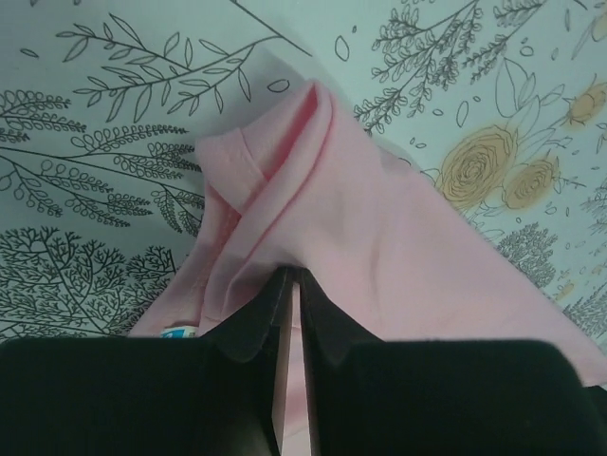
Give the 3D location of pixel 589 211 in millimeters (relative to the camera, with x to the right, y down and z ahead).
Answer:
(167, -11, 209)

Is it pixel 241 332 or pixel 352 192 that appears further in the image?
pixel 352 192

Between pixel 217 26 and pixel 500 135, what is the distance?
11.6 cm

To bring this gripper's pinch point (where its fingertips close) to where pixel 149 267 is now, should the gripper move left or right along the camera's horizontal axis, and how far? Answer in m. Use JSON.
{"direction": "left", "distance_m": 0.049}

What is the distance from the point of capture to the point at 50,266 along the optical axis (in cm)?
11.3

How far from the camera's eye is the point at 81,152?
97 millimetres

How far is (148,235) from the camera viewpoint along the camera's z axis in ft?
0.390

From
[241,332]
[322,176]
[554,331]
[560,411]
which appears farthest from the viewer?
[554,331]

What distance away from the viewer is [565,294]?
271 mm

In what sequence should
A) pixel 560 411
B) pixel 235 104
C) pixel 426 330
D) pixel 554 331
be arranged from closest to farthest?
pixel 560 411 < pixel 235 104 < pixel 426 330 < pixel 554 331

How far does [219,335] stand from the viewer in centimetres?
8.1

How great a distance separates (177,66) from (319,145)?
46mm

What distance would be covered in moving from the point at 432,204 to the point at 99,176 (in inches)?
4.86

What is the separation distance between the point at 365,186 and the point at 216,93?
0.200 ft

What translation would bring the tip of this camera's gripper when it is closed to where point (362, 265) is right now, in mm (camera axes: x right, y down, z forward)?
(30, -3, 13)

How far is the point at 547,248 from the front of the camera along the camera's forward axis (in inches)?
8.61

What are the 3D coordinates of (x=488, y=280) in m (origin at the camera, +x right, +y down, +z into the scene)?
(0.107, 0.027, 0.205)

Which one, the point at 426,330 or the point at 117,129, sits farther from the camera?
the point at 426,330

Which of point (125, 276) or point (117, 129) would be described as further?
point (125, 276)

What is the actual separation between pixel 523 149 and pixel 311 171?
100mm

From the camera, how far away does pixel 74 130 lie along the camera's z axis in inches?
3.66

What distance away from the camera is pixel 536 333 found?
10.63 inches

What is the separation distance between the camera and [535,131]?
6.04 inches

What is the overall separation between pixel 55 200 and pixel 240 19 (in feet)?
0.228

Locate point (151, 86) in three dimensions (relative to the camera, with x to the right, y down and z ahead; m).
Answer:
(-0.037, -0.036, 0.093)

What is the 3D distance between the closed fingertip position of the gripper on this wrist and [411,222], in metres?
0.055

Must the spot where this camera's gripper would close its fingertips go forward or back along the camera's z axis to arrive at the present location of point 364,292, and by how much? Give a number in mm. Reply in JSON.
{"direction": "forward", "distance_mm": 26}
